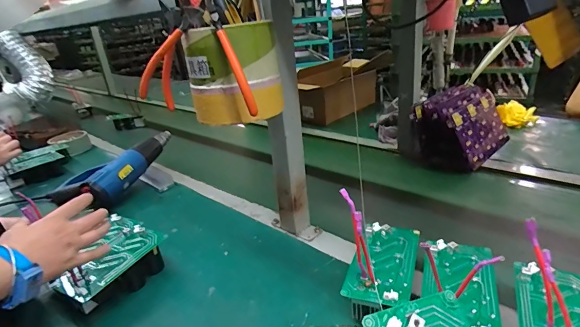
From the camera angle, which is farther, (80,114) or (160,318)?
(80,114)

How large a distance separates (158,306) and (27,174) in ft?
2.169

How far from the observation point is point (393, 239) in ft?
1.676

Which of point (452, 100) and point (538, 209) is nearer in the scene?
point (538, 209)

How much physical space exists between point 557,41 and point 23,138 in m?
1.408

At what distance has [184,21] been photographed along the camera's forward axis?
43.3cm

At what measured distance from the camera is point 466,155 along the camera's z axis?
0.794 metres

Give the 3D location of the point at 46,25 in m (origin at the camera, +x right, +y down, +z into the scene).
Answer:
(-0.782, -0.441, 1.137)

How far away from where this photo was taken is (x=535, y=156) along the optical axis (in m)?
0.854

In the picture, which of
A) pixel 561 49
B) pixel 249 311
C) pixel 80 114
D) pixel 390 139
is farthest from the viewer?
pixel 80 114

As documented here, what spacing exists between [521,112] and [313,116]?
0.631 meters

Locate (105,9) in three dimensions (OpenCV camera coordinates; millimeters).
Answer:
(-482, -403, 928)

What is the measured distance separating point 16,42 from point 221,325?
1.256 meters

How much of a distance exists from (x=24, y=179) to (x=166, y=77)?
0.674 m

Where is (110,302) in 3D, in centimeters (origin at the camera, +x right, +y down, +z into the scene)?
(-27.0, 20.8, 53.1)

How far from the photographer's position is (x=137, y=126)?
139.7 centimetres

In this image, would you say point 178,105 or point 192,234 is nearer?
point 192,234

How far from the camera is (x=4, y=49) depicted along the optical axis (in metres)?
1.219

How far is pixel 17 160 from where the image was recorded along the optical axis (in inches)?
36.45

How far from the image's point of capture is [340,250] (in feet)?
2.053

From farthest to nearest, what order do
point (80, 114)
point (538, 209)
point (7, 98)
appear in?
1. point (80, 114)
2. point (7, 98)
3. point (538, 209)

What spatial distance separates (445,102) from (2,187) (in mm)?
1151

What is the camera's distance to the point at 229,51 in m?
0.402
